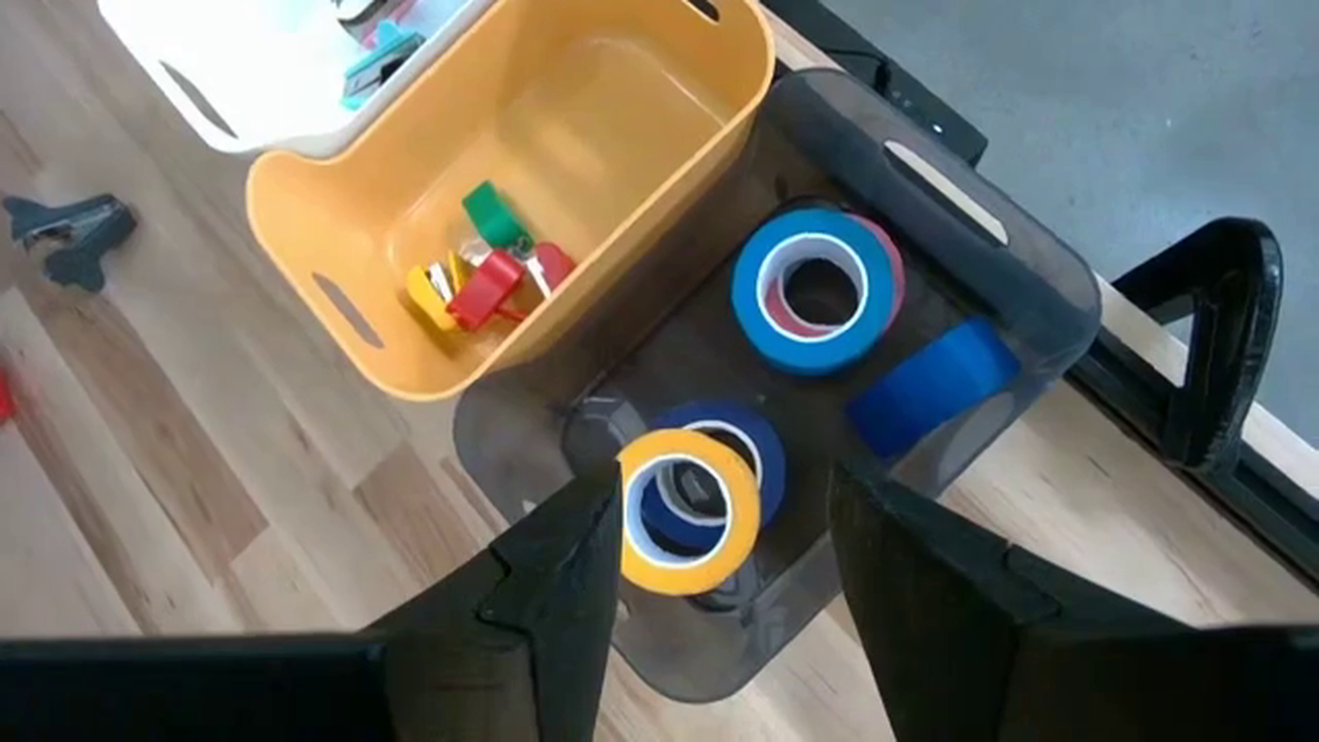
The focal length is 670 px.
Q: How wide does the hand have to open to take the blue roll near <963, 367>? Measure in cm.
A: Roughly 2.5 centimeters
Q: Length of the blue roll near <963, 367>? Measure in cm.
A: Roughly 6.1 centimeters
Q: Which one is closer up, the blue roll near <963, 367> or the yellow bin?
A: The blue roll
